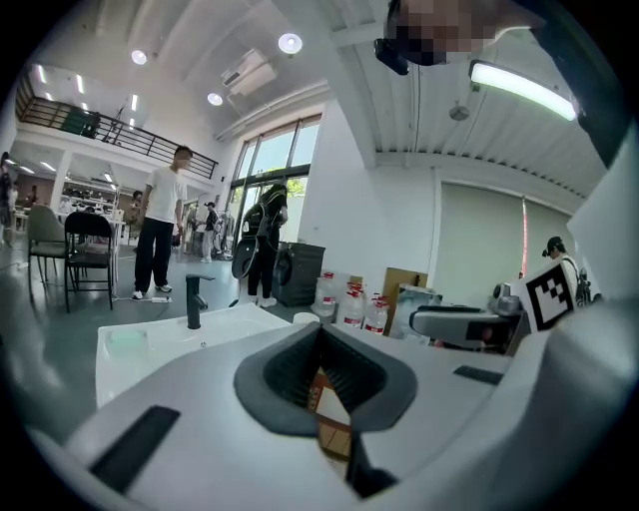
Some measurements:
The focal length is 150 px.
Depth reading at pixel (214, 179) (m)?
approximately 4.74 meters
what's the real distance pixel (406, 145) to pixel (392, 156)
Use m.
approximately 0.30 meters
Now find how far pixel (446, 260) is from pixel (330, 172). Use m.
approximately 2.50 meters
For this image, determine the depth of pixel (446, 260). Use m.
approximately 1.85 meters
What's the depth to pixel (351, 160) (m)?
approximately 2.48 meters
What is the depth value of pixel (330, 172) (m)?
approximately 2.66 meters
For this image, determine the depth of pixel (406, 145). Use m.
approximately 1.83 meters
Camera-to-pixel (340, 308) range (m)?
approximately 1.52 meters
